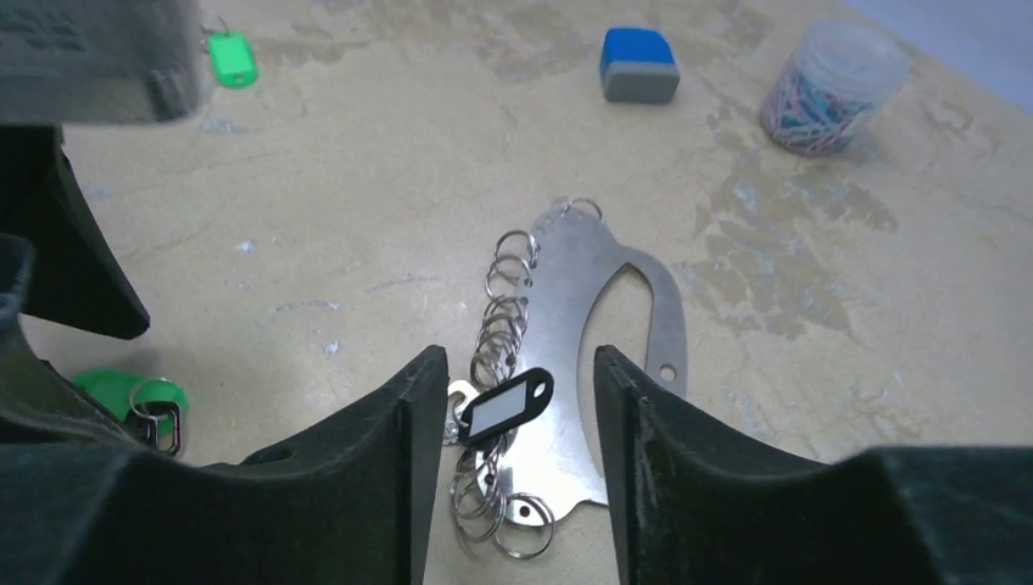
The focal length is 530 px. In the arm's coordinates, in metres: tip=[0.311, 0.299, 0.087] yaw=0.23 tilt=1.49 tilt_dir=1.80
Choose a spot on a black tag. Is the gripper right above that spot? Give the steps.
Black tag: pixel (511, 405)
Where the gripper would land: (509, 421)
Error right in the picture ≈ 0.001 m
Error up in the picture ≈ 0.007 m
Picture right, in the arm's axes = (cos(yaw), sin(yaw)) = (cos(0.23), sin(0.23)) = (0.974, 0.228)
Picture up, in the arm's axes = (-sin(yaw), cos(yaw)) = (-0.228, 0.974)
Move = error right × picture right + error up × picture up = 0.001 × (0.974, 0.228) + 0.007 × (-0.228, 0.974) = (-0.001, 0.007) m
Goal = tip + move = (0.311, 0.299) + (-0.001, 0.007) = (0.310, 0.306) m
Length of the move = √((-0.001)² + 0.007²) = 0.007 m
Lined up (within 0.02 m)? 0.007 < 0.02, so yes
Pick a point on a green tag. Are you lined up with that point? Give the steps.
Green tag: pixel (230, 54)
Where the gripper would land: (509, 421)
Error right in the picture ≈ -0.169 m
Error up in the picture ≈ 0.222 m
Picture right, in the arm's axes = (cos(yaw), sin(yaw)) = (cos(0.23), sin(0.23)) = (0.974, 0.228)
Picture up, in the arm's axes = (-sin(yaw), cos(yaw)) = (-0.228, 0.974)
Move = error right × picture right + error up × picture up = -0.169 × (0.974, 0.228) + 0.222 × (-0.228, 0.974) = (-0.215, 0.178) m
Goal = tip + move = (0.311, 0.299) + (-0.215, 0.178) = (0.096, 0.477) m
Length of the move = √((-0.215)² + 0.178²) = 0.279 m
Lined up (within 0.02 m)? 0.279 ≥ 0.02, so no
